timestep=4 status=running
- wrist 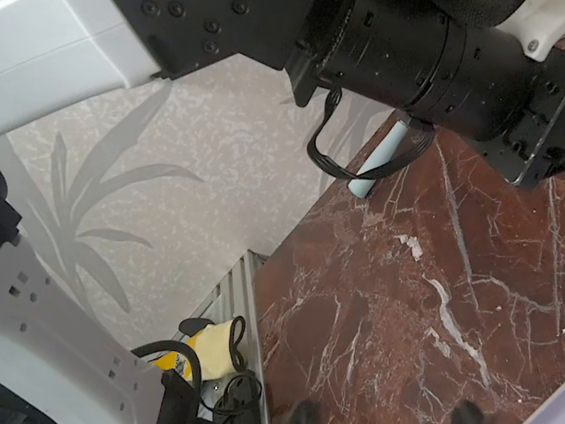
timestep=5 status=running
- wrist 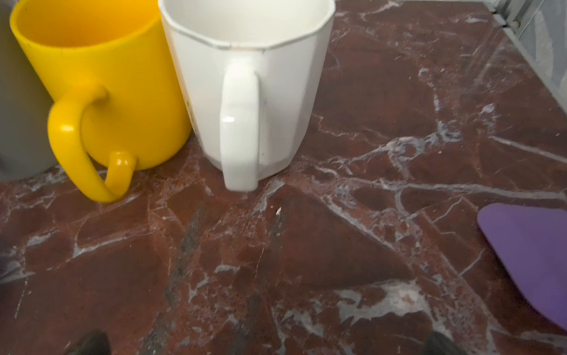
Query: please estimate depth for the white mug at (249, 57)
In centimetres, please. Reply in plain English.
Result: About 12.6 cm from the camera.
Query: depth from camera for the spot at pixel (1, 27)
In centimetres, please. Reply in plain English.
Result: Somewhere near 15.2 cm.
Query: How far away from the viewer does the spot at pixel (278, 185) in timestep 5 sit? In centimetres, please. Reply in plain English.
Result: That's 22.3 cm.
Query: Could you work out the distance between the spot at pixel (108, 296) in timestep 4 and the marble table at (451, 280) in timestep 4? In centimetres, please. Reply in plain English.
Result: Roughly 56.9 cm.
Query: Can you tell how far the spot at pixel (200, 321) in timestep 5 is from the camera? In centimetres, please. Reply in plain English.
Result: 17.0 cm.
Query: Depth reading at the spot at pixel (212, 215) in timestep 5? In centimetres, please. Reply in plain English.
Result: 20.6 cm or so.
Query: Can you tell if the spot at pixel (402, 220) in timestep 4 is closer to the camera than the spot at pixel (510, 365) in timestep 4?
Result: Nope.
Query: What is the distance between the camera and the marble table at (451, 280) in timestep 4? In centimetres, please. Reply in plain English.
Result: Its depth is about 42.9 cm.
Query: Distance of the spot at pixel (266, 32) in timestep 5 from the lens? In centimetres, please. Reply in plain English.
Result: It's roughly 19.2 cm from the lens.
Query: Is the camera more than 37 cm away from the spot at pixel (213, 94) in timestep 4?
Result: Yep.
